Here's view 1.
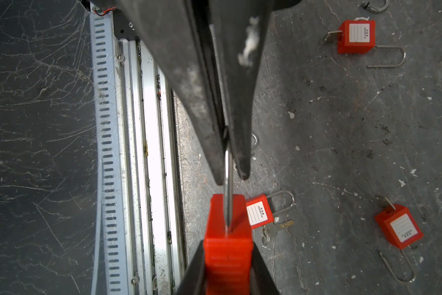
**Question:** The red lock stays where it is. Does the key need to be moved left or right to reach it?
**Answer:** Right.

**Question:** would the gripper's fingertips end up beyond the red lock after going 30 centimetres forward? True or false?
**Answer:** True.

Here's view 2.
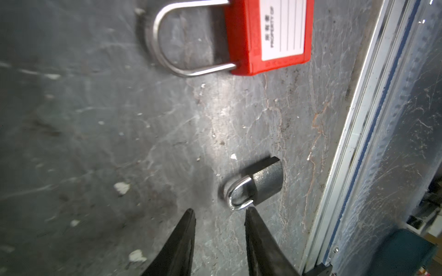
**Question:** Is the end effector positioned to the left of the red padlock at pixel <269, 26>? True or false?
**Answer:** True.

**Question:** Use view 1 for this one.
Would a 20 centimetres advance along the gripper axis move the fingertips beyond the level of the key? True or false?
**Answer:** True.

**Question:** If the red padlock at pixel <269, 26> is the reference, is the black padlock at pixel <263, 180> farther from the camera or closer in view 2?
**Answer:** Farther.

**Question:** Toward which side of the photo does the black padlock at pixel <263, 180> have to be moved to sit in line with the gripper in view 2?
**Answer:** Left.

